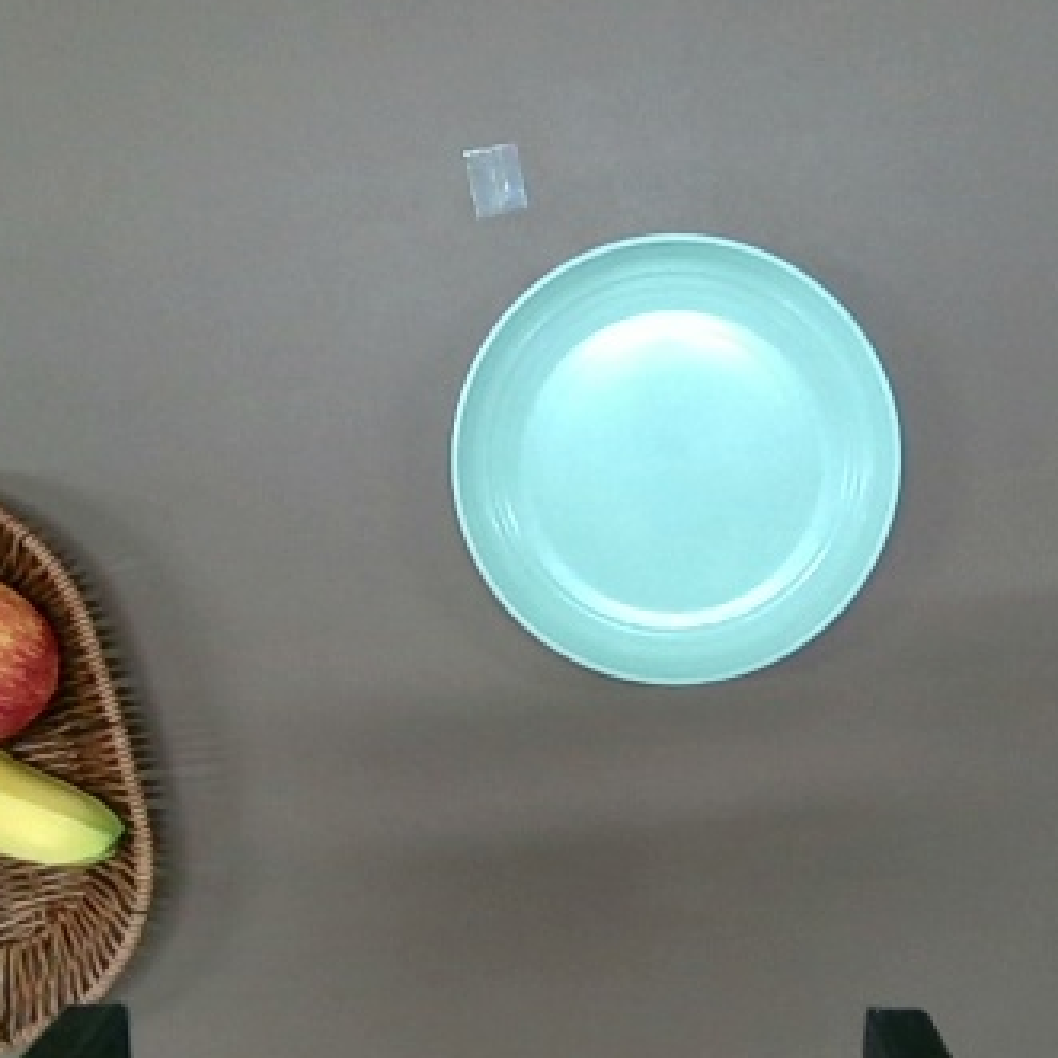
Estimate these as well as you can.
distance camera the pale mint-green plate
Tell me briefly. Close to 0.563 meters.
How wide must the gripper open to fit around the pale mint-green plate? Tell me briefly. 0.198 meters wide.
How far is the pale mint-green plate at pixel column 679, row 458 located from the brown wicker basket at pixel column 78, row 717? Tell me briefly. It's about 0.308 meters.
